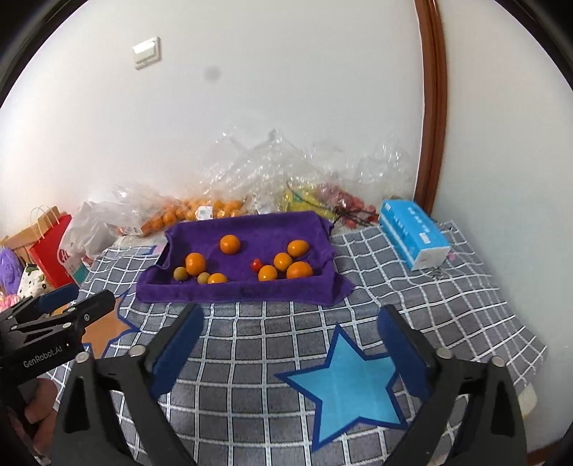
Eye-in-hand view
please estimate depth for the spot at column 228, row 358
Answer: The spot at column 228, row 358 sits about 26.2cm away.
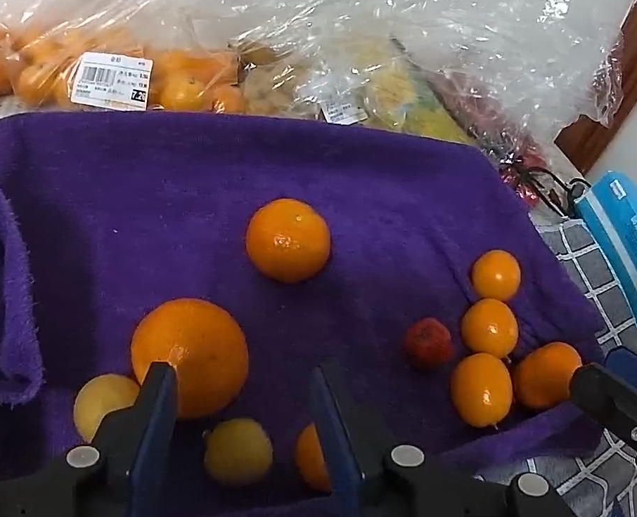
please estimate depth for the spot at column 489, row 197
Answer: The spot at column 489, row 197 sits about 30.4cm away.
